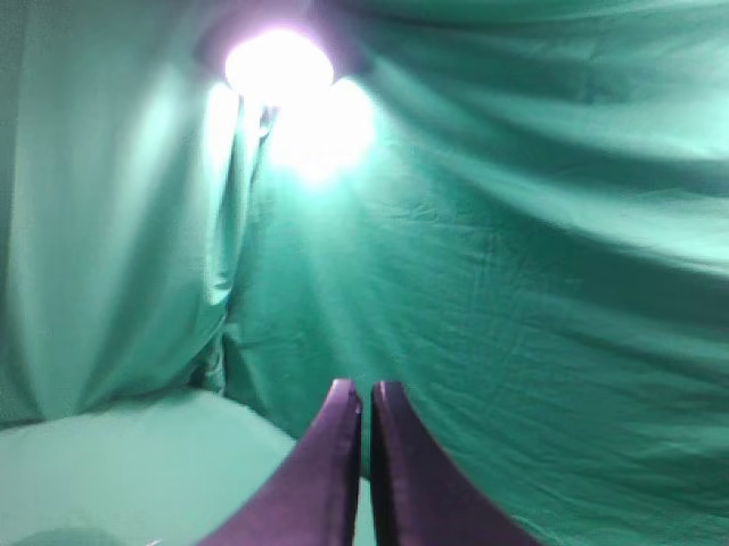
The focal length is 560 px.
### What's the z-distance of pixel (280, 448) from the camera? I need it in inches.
36.0 in

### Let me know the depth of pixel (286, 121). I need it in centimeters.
110.9 cm

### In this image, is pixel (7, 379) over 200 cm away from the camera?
no

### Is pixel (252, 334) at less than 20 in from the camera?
no

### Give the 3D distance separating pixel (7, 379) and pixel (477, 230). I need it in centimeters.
75.6 cm

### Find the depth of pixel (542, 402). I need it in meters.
0.745 m

